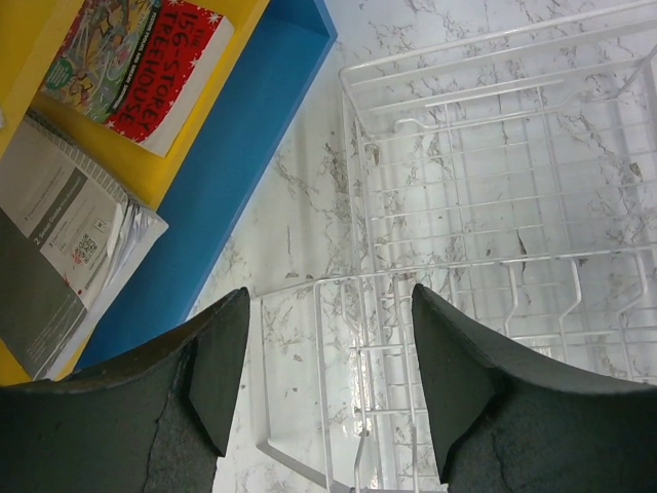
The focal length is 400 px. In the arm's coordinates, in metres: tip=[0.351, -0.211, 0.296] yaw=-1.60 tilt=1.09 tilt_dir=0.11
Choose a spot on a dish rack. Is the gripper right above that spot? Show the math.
Dish rack: at (503, 148)
Going straight down, the gripper lands at: (402, 317)
Gap right in the image ≈ 0.111 m
Gap up in the image ≈ 0.170 m
Image right, in the arm's axes = (cos(yaw), sin(yaw)) = (cos(-1.60), sin(-1.60)) = (-0.029, -1.000)
Image up, in the arm's axes = (-sin(yaw), cos(yaw)) = (1.000, -0.029)
Move = gap right × image right + gap up × image up = 0.111 × (-0.029, -1.000) + 0.170 × (1.000, -0.029) = (0.167, -0.116) m
Goal = tip + move = (0.351, -0.211) + (0.167, -0.116) = (0.518, -0.327) m
Length of the move = √(0.167² + (-0.116)²) = 0.203 m
Lined up (within 0.02 m)? 0.203 ≥ 0.02, so no
